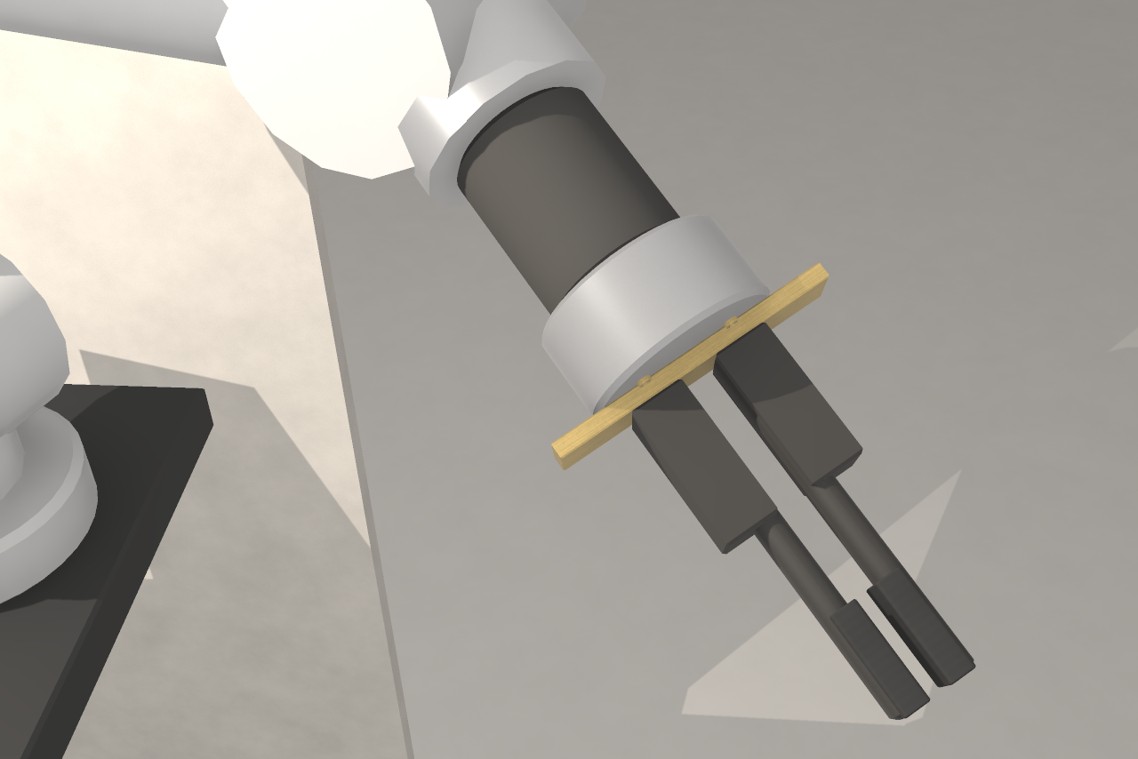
Prompt: how far away is the spot at (733, 481) from the camera in this shot
Round it. Tell me briefly.
Response: Roughly 0.42 m from the viewpoint.

Prompt: How far from the camera would you say the spot at (142, 591) is? Round it. Tell me briefly.
Response: It's 1.16 m away.

Prompt: What's the camera's distance to the spot at (901, 635)? Round it. Tell me briefly.
Response: I'd estimate 0.42 m.

Prompt: Give the 3D distance separating the spot at (664, 747) and the spot at (447, 72). Round it. Tell me briefly.
Response: 1.25 m

Prompt: how far apart the spot at (142, 591) and the spot at (606, 719)
Round it. Tell me briefly.
Response: approx 0.63 m

Prompt: Between the spot at (901, 635) and the spot at (292, 439), how far is it? Round it. Tell me briefly.
Response: Straight line: 0.69 m.

Prompt: Tell me if the spot at (292, 439) is nearer to the camera than 0.6 m.
Response: No

